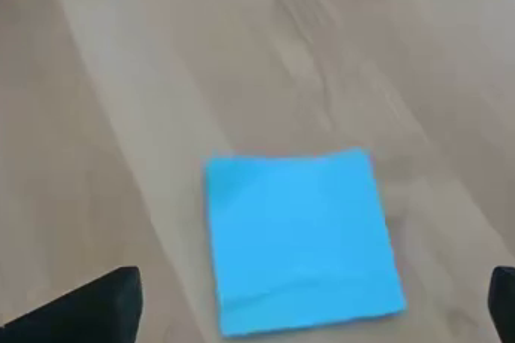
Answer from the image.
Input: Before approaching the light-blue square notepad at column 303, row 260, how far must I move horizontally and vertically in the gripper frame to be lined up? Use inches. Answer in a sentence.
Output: It's 0.2 in to the right and 1.5 in down.
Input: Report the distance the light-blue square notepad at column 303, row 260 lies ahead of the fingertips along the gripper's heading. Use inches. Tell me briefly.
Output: Something like 3.3 in.
